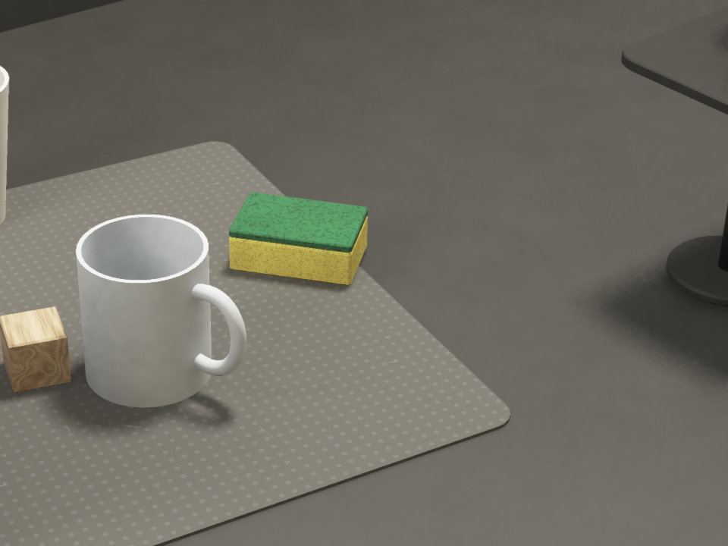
For a two-finger grasp, how wide is the mug at <153, 318>?
101 mm.

What is the longest measurement of the sponge at <298, 238>?
102 mm.

How much distance separates the camera from the mug at <153, 318>?
1064 mm.

